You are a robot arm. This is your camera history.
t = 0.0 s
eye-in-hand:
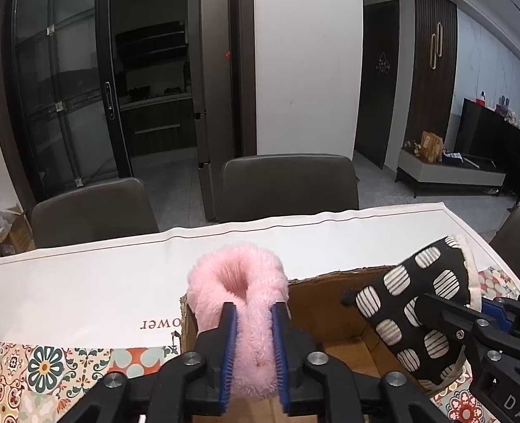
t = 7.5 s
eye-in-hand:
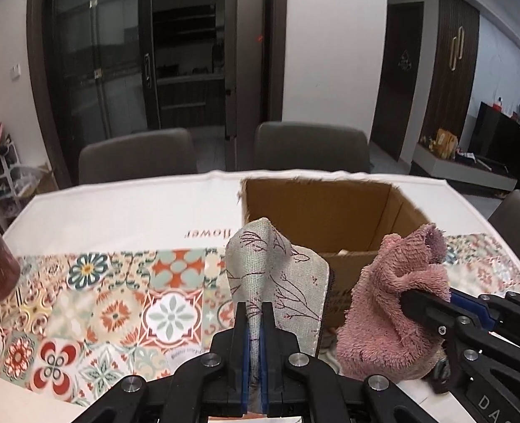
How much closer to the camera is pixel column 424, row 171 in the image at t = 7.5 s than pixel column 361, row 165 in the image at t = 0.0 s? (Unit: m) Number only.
0.64
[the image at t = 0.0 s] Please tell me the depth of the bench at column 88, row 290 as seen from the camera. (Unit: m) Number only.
0.40
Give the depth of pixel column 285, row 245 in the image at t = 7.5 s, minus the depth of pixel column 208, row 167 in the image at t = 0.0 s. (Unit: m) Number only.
-1.48
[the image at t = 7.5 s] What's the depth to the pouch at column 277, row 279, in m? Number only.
0.13
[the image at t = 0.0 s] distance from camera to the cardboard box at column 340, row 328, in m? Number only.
0.30
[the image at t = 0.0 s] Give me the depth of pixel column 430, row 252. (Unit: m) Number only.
0.13
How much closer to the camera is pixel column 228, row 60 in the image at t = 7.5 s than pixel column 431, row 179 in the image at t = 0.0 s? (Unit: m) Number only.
0.72
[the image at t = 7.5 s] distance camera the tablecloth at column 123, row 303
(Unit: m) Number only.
0.34
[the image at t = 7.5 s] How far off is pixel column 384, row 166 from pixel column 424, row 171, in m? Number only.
0.51
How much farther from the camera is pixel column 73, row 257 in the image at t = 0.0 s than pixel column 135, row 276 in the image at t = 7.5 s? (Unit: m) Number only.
0.10
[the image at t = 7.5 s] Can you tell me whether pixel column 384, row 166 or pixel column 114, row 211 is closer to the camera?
pixel column 114, row 211
